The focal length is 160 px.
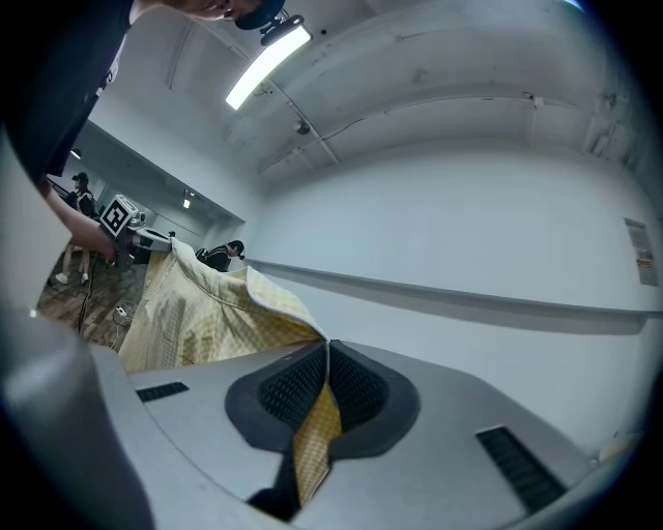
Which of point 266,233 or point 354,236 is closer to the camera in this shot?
point 354,236

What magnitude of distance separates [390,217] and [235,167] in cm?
295.8

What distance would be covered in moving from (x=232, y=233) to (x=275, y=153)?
1.850 m

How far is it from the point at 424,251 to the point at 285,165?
262.3 cm

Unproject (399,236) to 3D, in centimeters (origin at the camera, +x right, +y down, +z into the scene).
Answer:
(53.0, -21.4, 116.5)

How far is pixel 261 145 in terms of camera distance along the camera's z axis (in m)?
2.318

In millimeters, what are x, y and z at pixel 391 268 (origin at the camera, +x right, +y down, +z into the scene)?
(438, 36, 1117)

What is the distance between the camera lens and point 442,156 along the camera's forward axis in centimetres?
115.0

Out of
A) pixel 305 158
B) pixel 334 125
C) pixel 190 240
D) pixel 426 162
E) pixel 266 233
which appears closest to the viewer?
pixel 426 162

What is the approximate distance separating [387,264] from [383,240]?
211 mm

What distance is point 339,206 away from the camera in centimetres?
167.8

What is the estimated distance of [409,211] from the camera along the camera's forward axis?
1.180 m

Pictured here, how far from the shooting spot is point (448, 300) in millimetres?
911

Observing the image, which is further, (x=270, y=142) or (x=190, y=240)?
(x=190, y=240)

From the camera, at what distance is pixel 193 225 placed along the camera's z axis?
4.780 metres

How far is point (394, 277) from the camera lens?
3.544ft

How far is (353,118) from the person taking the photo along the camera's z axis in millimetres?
1466
